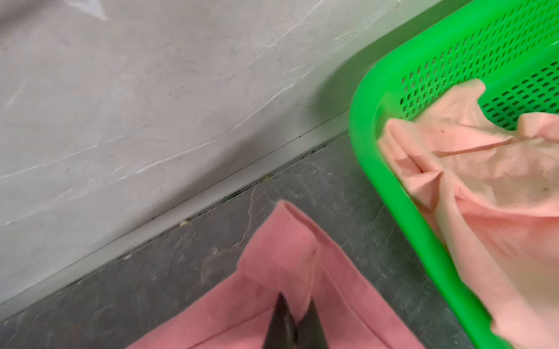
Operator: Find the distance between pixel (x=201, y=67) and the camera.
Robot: I'd say 0.182 metres.
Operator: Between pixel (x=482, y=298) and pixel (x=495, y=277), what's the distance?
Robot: I'd say 0.011 metres.
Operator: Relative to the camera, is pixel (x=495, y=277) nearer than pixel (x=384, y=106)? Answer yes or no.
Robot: yes
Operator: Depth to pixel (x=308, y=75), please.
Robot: Close to 0.228 metres.
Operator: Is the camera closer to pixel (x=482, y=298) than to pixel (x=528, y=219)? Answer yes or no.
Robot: yes
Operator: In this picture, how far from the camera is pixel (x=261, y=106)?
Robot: Approximately 0.239 metres.
